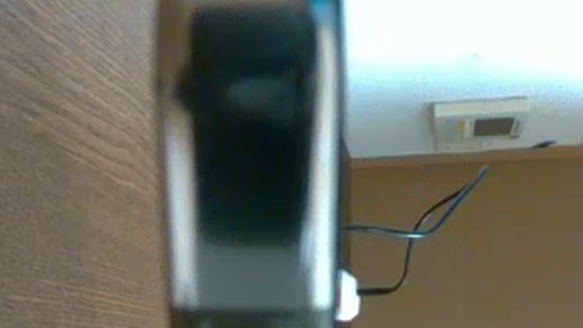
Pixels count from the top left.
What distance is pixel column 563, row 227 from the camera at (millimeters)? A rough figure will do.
~973 mm
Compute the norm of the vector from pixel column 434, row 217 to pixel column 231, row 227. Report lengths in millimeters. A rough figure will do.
~1004 mm
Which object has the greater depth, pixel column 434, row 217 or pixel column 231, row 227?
pixel column 434, row 217
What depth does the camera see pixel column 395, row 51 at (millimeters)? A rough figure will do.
~751 mm
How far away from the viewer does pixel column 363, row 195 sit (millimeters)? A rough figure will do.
~1078 mm
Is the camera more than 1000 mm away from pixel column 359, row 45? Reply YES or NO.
NO
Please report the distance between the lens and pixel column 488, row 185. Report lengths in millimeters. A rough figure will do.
~1025 mm
